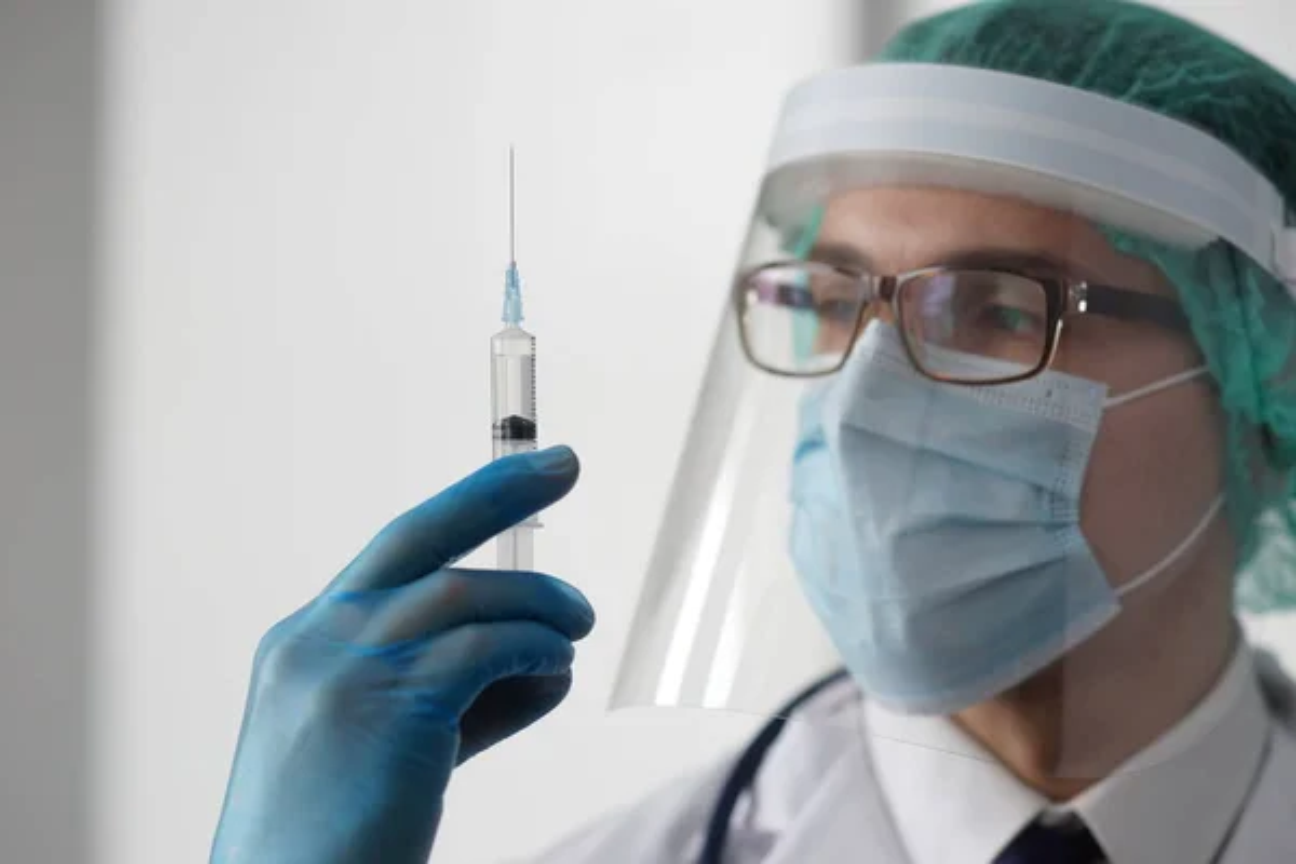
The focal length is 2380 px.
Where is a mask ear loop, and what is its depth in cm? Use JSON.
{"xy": [1156, 387], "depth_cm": 83.5}
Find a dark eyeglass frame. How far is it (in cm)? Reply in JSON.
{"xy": [897, 286], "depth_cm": 83.7}
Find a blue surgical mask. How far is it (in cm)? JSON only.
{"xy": [951, 525], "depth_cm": 84.4}
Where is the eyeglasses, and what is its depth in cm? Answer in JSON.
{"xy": [925, 318], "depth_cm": 83.1}
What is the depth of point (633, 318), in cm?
117.5
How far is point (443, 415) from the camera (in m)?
1.238
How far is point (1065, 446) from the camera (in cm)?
83.0
